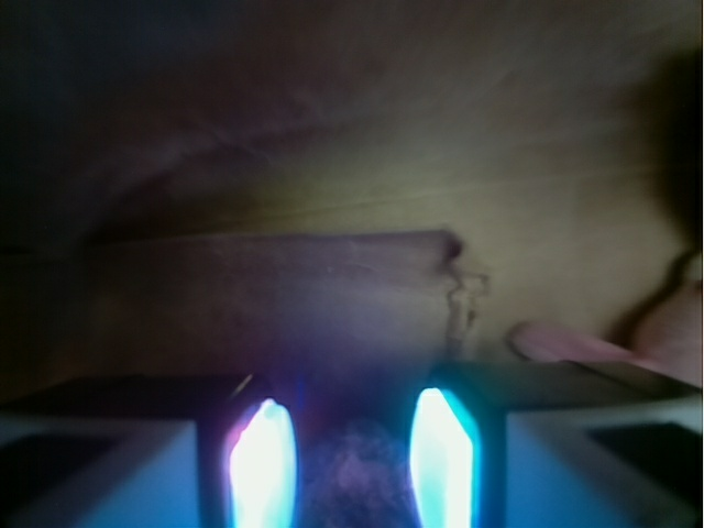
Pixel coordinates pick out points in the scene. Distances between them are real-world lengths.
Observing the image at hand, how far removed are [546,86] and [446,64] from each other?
0.084 feet

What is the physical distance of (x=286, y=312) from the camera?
0.086 m

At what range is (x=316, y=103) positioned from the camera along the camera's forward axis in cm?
7.1

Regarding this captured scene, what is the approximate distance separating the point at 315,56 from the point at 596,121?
0.070 metres

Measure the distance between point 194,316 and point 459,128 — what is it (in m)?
0.075

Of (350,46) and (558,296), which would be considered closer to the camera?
(350,46)

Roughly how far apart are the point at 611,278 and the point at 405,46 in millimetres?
77

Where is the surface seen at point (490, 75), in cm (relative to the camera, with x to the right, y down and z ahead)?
(3.3, -4.1, 7.3)

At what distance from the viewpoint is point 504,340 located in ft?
0.295

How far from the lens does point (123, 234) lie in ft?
0.261

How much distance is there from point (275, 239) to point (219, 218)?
0.013m

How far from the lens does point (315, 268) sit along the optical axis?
86mm

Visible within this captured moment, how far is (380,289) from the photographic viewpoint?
8.6 cm

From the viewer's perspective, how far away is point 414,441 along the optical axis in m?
0.089

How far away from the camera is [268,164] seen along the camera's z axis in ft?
0.253

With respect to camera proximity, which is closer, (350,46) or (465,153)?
(350,46)

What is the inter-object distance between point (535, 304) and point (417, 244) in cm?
3.5

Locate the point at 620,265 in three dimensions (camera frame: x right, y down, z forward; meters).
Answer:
(0.075, -0.001, 0.090)

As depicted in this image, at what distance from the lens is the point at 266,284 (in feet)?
0.279

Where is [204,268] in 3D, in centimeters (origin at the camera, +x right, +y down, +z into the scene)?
(-3.0, 0.0, 8.3)

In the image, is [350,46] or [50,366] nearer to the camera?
[350,46]
